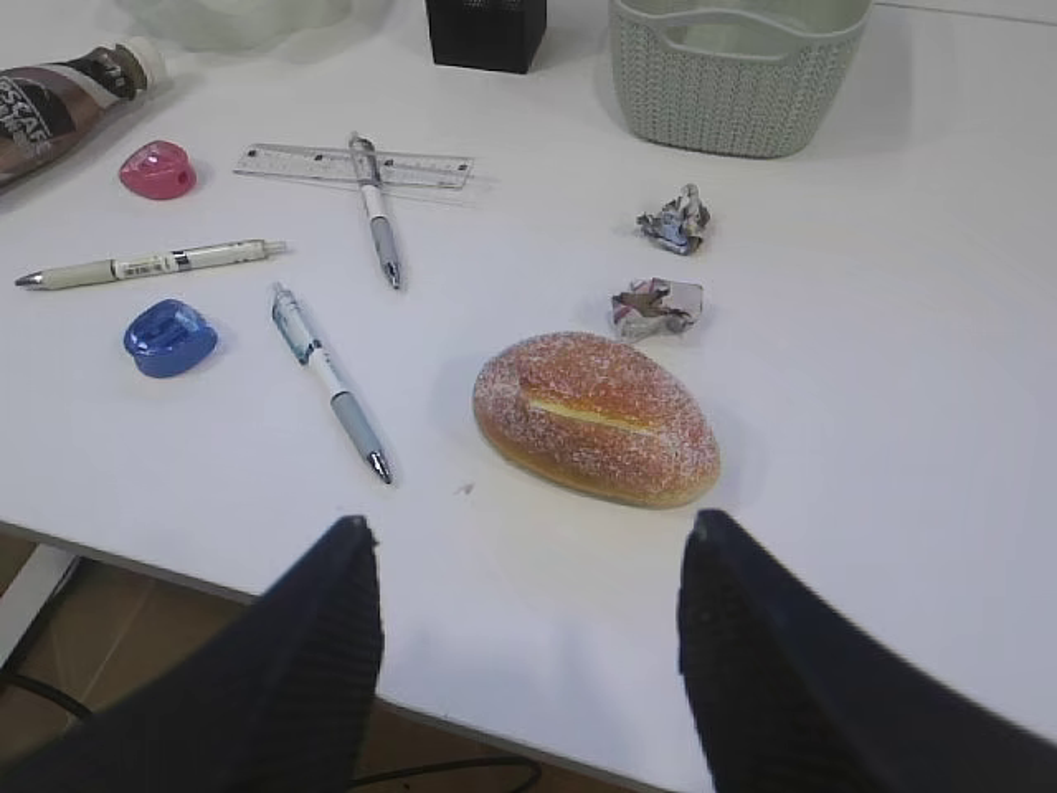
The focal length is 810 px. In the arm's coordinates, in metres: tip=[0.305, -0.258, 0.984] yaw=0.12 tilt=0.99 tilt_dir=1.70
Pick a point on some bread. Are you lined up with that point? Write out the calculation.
Bread: at (573, 405)
Where the gripper would land if it went straight down: (530, 747)
Error right in the image ≈ 0.021 m
Error up in the image ≈ 0.122 m
Image right, in the arm's axes = (cos(yaw), sin(yaw)) = (cos(0.12), sin(0.12)) = (0.993, 0.120)
Image up, in the arm's axes = (-sin(yaw), cos(yaw)) = (-0.120, 0.993)
Move = error right × image right + error up × image up = 0.021 × (0.993, 0.120) + 0.122 × (-0.120, 0.993) = (0.006, 0.124) m
Goal = tip + move = (0.305, -0.258) + (0.006, 0.124) = (0.311, -0.134) m
Distance to move = √(0.006² + 0.124²) = 0.124 m
Lined up (within 0.02 m)? 0.124 ≥ 0.02, so no
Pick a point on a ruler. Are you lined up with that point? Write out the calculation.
Ruler: at (402, 169)
Where the gripper would land if it went straight down: (530, 747)
Error right in the image ≈ -0.075 m
Error up in the image ≈ 0.346 m
Image right, in the arm's axes = (cos(yaw), sin(yaw)) = (cos(0.12), sin(0.12)) = (0.993, 0.120)
Image up, in the arm's axes = (-sin(yaw), cos(yaw)) = (-0.120, 0.993)
Move = error right × image right + error up × image up = -0.075 × (0.993, 0.120) + 0.346 × (-0.120, 0.993) = (-0.116, 0.335) m
Goal = tip + move = (0.305, -0.258) + (-0.116, 0.335) = (0.189, 0.077) m
Distance to move = √((-0.116)² + 0.335²) = 0.355 m
Lined up (within 0.02 m)? 0.355 ≥ 0.02, so no
